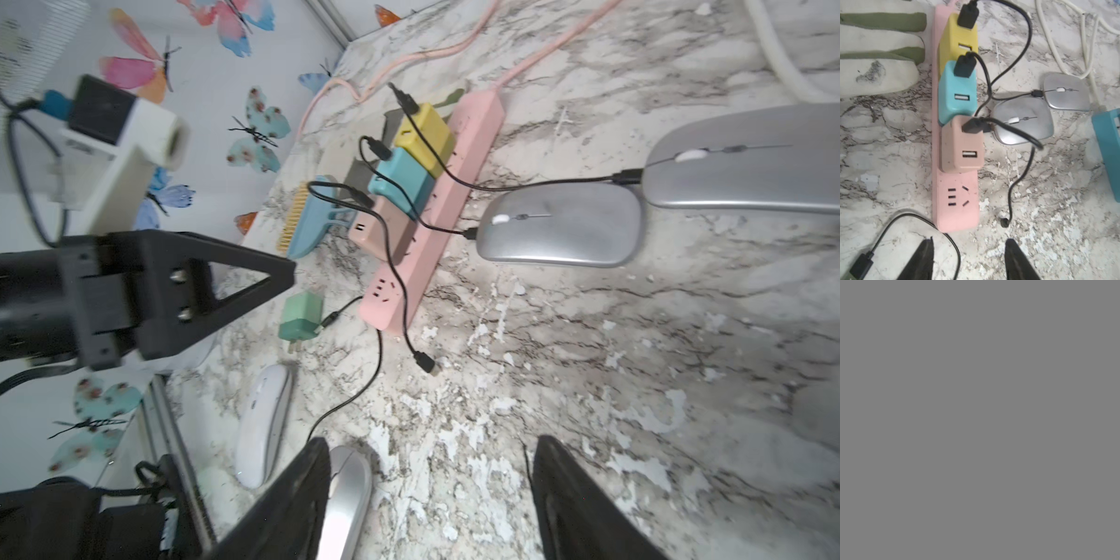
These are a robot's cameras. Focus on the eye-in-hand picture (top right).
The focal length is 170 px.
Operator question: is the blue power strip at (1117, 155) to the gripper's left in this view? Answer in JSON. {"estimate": false}
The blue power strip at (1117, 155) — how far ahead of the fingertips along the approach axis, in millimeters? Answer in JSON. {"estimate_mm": 205}
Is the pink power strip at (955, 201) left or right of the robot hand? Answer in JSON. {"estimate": "left"}
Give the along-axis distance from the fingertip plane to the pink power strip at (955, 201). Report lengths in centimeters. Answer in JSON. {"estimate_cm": 6.6}
